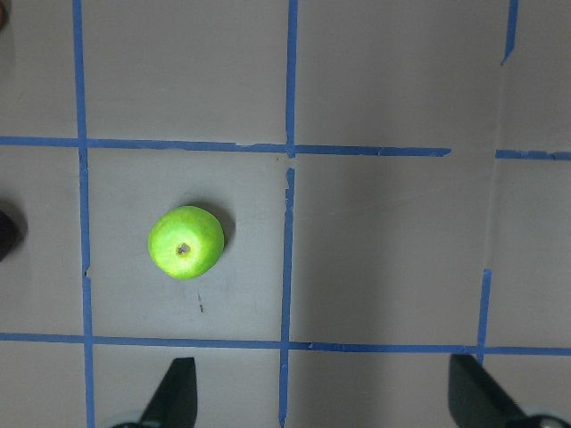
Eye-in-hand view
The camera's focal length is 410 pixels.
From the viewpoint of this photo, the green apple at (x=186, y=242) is 423 millimeters away.
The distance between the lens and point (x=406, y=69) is 465 millimeters.
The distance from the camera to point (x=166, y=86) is 468 millimeters.
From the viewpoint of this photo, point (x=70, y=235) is 490 millimeters away.
